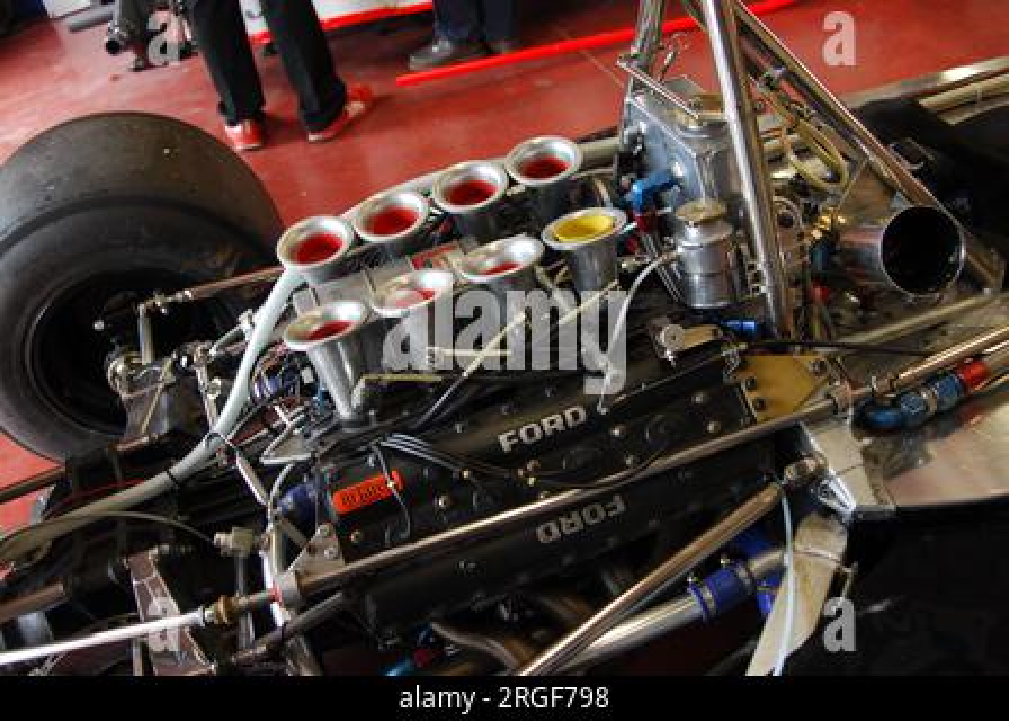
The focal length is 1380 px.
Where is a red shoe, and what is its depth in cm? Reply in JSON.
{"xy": [347, 113], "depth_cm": 354.1}
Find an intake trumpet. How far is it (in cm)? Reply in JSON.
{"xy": [316, 248], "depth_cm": 178.5}
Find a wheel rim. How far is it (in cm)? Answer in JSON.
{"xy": [88, 348], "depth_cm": 222.0}
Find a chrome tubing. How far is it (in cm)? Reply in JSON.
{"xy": [654, 582], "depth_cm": 167.2}
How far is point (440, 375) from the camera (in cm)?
167.9
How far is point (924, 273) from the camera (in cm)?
188.5
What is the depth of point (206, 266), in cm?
208.5
